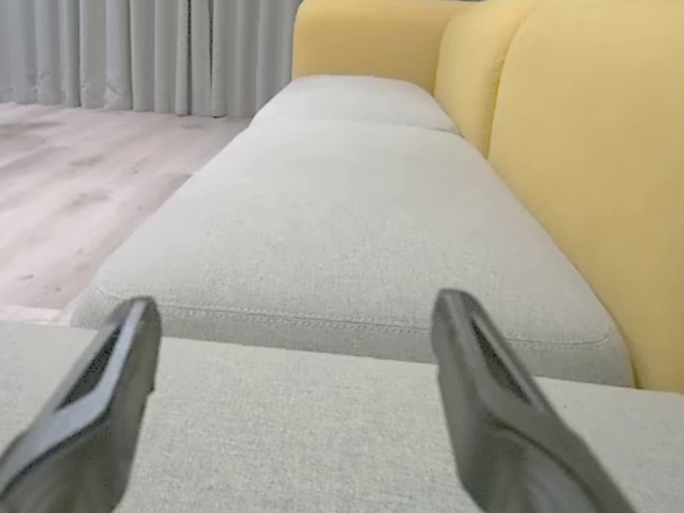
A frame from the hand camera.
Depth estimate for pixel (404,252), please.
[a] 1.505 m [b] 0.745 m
[b]
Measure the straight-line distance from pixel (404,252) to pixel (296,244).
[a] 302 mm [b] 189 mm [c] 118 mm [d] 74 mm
[c]
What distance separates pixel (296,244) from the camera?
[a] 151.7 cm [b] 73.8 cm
[b]
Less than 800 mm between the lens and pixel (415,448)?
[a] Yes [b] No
[a]
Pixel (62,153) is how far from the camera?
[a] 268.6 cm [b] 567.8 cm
[a]
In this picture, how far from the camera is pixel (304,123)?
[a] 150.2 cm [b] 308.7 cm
[a]
